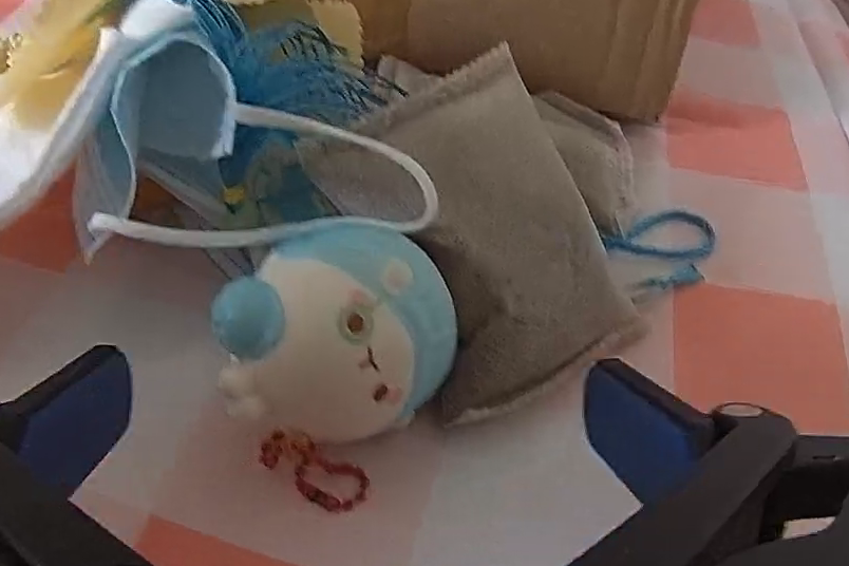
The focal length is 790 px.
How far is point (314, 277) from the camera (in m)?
0.152
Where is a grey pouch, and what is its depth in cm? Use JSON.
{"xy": [519, 248], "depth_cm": 17.6}
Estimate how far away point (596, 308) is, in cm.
18.5
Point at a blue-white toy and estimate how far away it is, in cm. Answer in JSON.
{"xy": [342, 329], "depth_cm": 14.6}
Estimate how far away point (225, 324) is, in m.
0.151
